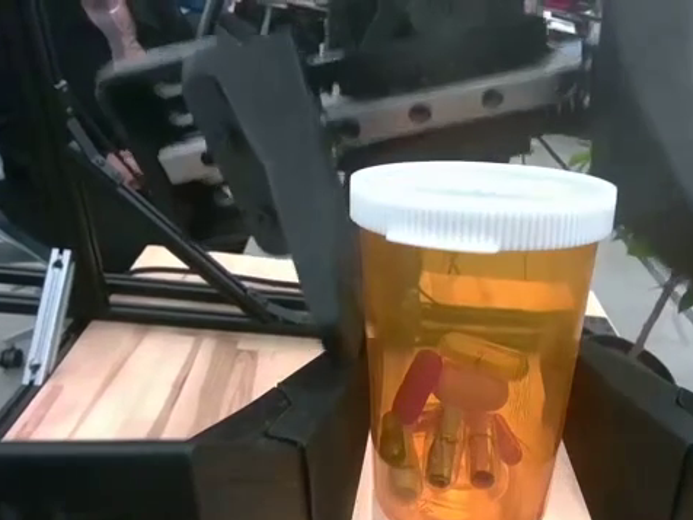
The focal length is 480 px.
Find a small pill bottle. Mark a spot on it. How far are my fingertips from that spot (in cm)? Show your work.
Where the fingertips would meet: pixel (461, 346), depth ~ 10.9 cm
Small pill bottle: pixel (481, 232), depth ~ 6.6 cm
Forward = object depth - fingertip depth = 6.6 - 10.9 = -4.3 cm
Right of the fingertips ~ -0.1 cm
Down from the fingertips ~ -2.3 cm
Distance = sqrt(forward**2 + right**2 + down**2) = sqrt((-4.3)**2 + (-0.1)**2 + (-2.3)**2) = 4.9 cm
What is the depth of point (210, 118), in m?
0.114
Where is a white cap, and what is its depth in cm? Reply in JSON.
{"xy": [454, 206], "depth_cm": 6.6}
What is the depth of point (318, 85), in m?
0.130
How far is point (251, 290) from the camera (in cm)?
60.5
